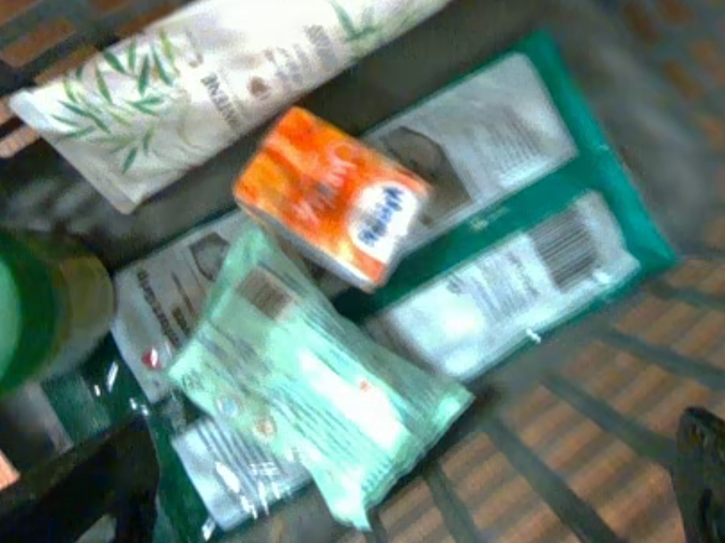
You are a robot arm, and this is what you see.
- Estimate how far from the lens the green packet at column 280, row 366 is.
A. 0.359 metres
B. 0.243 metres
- B.
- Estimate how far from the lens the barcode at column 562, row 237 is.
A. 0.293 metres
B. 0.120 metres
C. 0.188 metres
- A.
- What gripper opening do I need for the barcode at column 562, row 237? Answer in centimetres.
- 2.8 centimetres.
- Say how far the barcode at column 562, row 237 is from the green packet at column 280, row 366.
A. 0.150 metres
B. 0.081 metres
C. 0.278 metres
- A.
